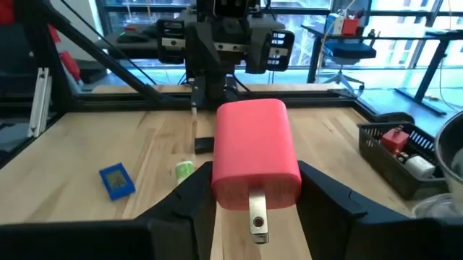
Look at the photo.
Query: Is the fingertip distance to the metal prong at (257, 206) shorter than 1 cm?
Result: No.
